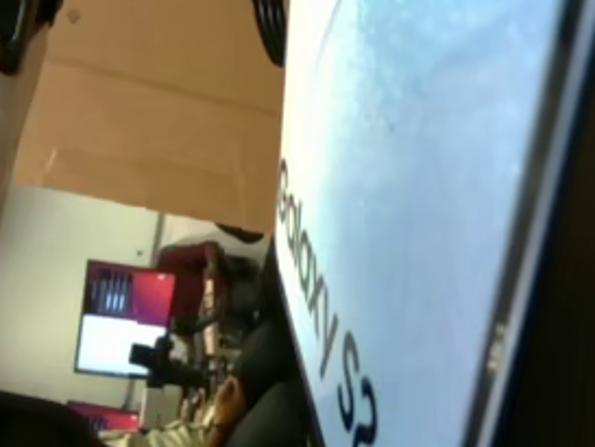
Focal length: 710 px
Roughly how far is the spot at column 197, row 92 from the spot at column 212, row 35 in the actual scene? 2.6 inches
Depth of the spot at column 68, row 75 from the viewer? 32.5 inches
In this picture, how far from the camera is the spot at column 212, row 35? 32.4 inches
